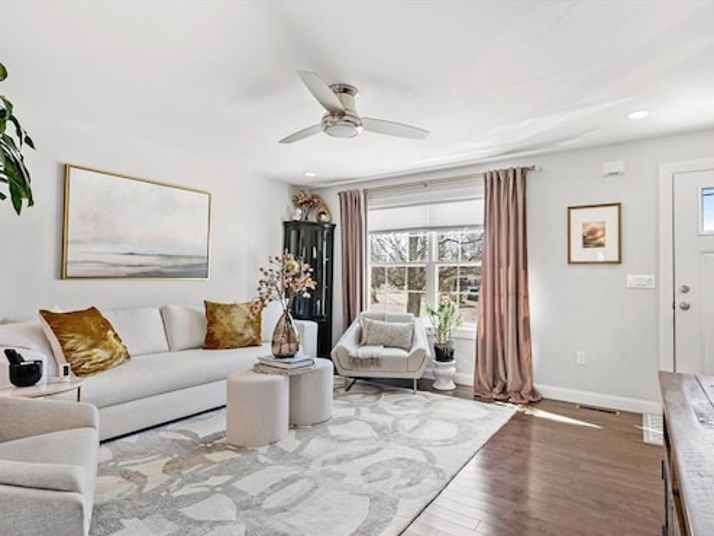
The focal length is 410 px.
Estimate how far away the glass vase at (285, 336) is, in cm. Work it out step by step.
Opposite edges: (285, 308), (285, 358)
True size ≈ 37.5 cm
Apparent size = 358 - 308 = 50 px
Distance from the camera = focal length · true size / apparent size = 410 · 37.5 / 50 = 307.5 cm
